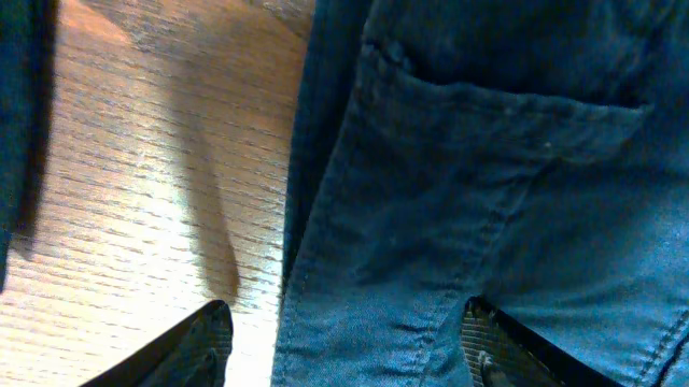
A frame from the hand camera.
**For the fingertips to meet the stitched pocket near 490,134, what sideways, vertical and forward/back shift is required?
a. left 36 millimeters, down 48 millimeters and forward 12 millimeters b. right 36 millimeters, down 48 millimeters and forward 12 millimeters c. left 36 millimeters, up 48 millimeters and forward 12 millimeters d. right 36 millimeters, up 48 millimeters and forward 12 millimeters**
d.

